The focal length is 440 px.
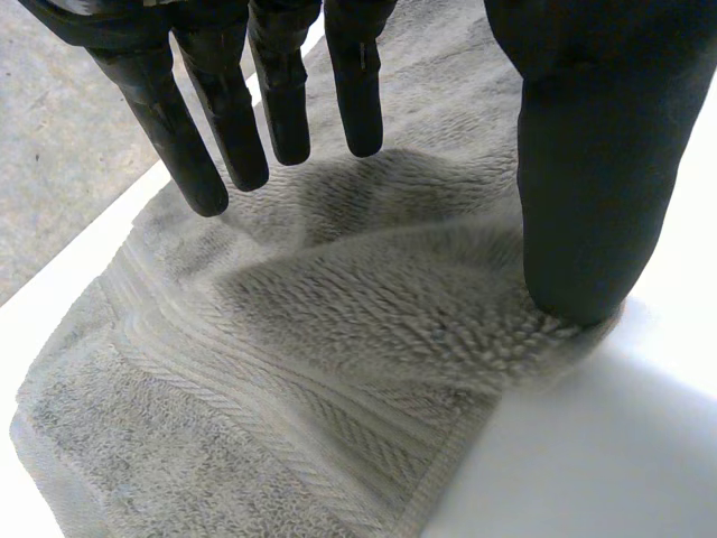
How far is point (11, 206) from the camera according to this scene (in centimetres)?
55.6

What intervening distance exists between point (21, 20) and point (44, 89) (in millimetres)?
74

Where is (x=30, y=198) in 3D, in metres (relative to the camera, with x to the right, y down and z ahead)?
(-0.427, -0.096, 0.565)

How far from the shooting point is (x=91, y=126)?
583 mm

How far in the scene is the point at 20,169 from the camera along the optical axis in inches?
21.74

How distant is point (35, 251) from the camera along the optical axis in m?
0.582

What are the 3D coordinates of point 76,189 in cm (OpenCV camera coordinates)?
(-38.4, -11.2, 59.2)

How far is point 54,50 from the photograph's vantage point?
21.40 inches

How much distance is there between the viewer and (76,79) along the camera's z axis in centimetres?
56.2

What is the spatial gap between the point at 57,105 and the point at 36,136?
0.047m

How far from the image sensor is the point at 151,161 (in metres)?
0.634

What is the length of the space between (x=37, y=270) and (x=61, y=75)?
255 mm

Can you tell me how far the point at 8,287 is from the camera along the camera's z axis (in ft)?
1.884

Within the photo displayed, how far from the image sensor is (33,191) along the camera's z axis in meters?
0.565

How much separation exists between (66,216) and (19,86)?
0.163 meters

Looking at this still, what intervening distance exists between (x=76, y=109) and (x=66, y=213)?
0.138m

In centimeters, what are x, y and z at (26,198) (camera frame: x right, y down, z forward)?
(-43.1, -9.5, 56.3)

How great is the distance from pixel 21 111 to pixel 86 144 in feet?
0.243
